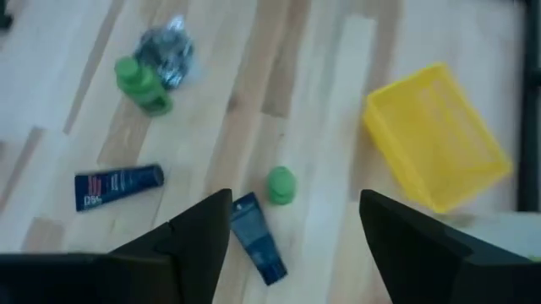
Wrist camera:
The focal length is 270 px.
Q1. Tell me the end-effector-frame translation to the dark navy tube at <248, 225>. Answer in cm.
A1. Left by 3.6 cm, down by 13.2 cm and forward by 17.1 cm.

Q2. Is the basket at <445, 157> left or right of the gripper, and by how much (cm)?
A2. Right by 22.5 cm.

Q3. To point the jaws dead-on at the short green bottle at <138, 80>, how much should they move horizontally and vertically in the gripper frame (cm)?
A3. Left by 14.1 cm and up by 2.9 cm.

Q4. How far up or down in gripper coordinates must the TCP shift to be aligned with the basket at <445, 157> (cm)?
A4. Down by 7.7 cm.

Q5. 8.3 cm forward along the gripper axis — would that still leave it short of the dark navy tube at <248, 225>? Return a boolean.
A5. True

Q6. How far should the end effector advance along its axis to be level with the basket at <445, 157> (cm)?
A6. 24.5 cm.

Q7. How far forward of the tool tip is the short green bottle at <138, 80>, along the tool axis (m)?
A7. 0.181 m.

